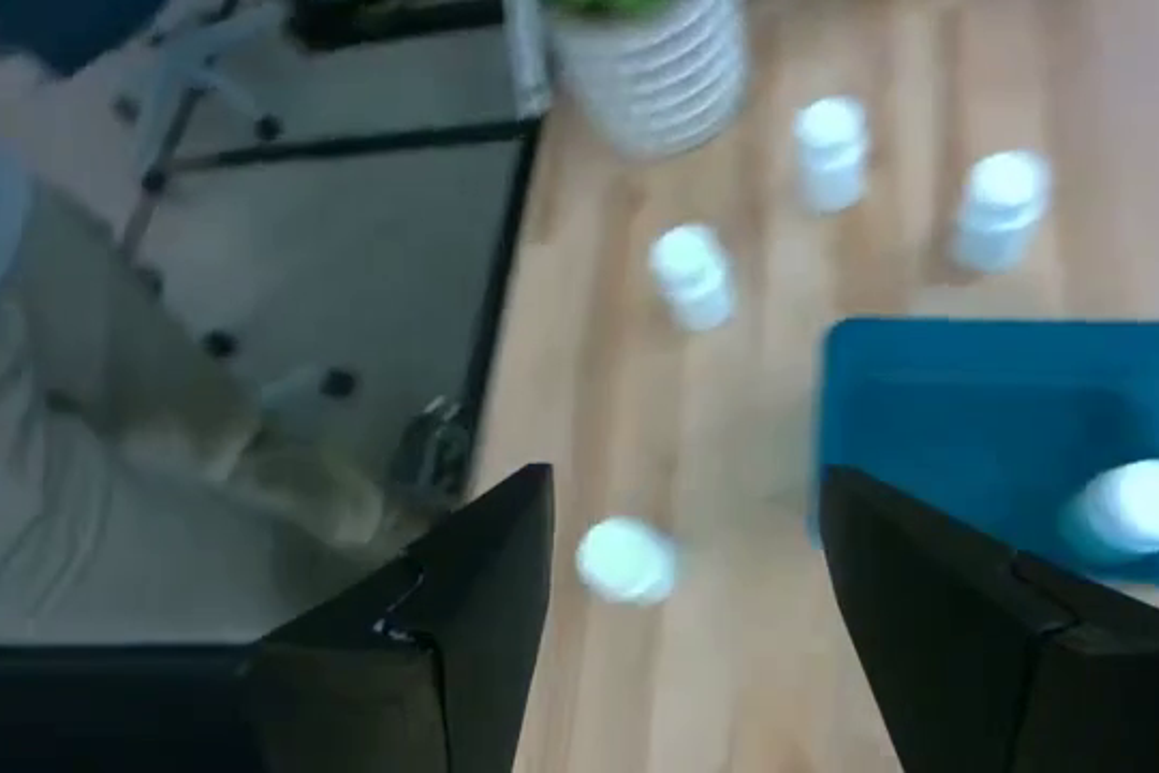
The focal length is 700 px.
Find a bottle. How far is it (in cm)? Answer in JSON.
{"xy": [1005, 205], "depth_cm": 37.8}
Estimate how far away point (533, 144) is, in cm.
57.3
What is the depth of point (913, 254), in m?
0.450
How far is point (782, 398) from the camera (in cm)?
43.7
